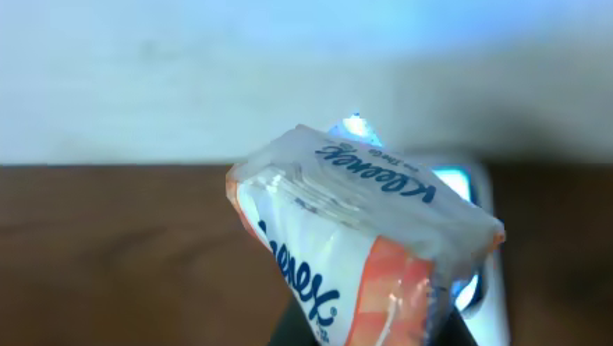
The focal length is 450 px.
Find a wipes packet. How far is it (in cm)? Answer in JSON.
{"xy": [374, 236], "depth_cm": 7.0}
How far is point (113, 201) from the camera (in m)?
0.45
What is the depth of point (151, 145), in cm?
43.0
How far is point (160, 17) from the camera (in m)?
0.30
